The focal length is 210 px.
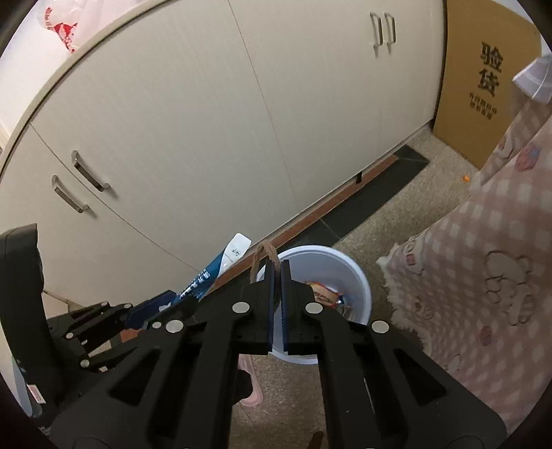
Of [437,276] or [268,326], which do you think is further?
[437,276]

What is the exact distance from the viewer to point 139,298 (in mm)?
552

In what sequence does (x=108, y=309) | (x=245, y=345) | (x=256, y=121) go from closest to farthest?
(x=245, y=345) → (x=108, y=309) → (x=256, y=121)

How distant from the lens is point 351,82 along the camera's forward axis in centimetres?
43.9

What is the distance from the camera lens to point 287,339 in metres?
0.065

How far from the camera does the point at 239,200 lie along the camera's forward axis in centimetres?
52.3

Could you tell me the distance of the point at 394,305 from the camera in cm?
35.4

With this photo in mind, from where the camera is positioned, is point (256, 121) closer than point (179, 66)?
No

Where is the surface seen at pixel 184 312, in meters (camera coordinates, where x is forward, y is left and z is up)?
(0.141, 0.071, -0.077)

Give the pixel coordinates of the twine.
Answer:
[266, 245]

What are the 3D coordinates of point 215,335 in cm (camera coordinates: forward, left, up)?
(6.1, 2.1, -4.2)

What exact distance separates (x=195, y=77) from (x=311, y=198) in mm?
512

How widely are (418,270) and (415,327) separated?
215 millimetres

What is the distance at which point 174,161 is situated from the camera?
0.360m

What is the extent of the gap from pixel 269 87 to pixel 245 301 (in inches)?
15.36

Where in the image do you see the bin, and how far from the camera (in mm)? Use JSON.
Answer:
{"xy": [358, 286], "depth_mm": 395}

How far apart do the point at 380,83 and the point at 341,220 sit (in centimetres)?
48.7

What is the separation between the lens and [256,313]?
0.258 ft

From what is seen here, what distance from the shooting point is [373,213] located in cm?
72.6
